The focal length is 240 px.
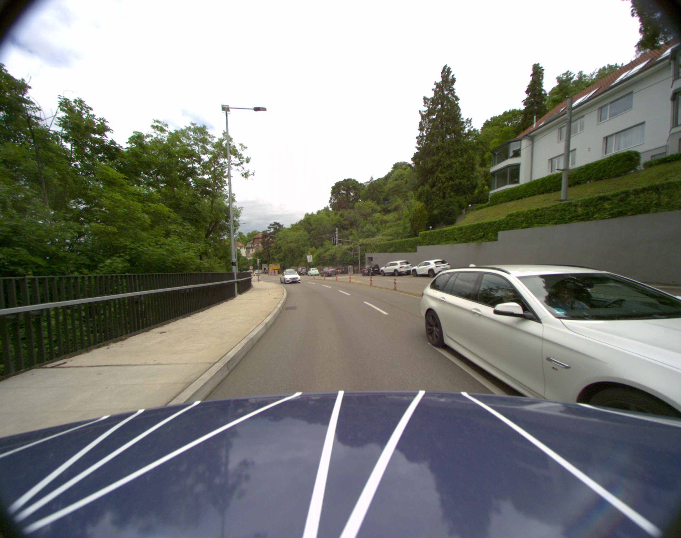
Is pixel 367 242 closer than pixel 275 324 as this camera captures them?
No

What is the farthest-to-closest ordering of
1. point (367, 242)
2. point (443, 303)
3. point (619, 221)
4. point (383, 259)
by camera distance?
point (367, 242) → point (383, 259) → point (619, 221) → point (443, 303)

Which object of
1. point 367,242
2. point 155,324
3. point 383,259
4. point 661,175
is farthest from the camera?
point 367,242

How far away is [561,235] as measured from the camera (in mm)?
13526

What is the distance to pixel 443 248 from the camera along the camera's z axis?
78.1 ft

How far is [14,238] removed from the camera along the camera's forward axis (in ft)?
21.3

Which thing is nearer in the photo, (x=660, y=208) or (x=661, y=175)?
(x=660, y=208)

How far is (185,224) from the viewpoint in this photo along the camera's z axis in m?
13.1

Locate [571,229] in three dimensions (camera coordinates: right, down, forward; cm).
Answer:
(1248, -229, 1298)

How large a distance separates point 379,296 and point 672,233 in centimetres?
1175

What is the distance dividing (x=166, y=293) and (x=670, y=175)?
1039 inches

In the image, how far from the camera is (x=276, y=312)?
868 cm

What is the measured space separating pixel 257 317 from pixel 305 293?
832 centimetres

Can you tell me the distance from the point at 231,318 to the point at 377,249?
33.5 meters

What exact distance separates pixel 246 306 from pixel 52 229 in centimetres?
607

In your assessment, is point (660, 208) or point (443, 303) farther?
point (660, 208)

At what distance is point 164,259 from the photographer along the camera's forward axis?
360 inches

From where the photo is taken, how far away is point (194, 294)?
7930 mm

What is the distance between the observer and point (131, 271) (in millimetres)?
8891

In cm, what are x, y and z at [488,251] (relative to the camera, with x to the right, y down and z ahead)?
(1144, -157, 1863)

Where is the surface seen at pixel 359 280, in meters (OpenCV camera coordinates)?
(1.77, 0.95, 24.51)

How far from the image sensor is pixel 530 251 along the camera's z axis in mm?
15288

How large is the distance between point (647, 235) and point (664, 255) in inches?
40.9
